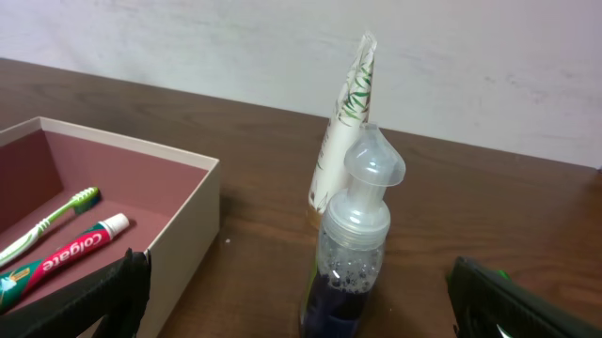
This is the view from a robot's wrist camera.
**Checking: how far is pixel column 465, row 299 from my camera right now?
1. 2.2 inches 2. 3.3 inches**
2

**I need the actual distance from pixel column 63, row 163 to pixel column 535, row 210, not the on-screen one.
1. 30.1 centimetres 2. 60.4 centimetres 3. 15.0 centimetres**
2

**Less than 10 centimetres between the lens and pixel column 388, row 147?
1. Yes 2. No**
2

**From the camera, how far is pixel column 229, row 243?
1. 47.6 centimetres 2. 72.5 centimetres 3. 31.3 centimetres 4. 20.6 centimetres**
3

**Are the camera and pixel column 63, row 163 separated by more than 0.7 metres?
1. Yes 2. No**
2

